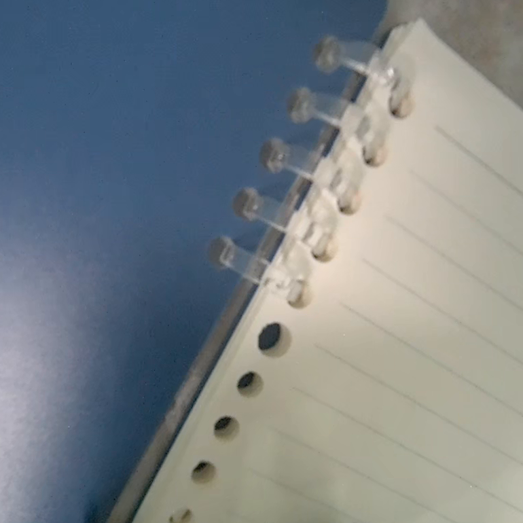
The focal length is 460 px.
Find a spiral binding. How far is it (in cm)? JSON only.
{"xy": [331, 167], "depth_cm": 9.2}
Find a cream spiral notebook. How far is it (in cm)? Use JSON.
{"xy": [513, 388], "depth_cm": 10.8}
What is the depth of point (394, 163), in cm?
9.4
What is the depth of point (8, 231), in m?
0.085
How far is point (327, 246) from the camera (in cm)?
9.6
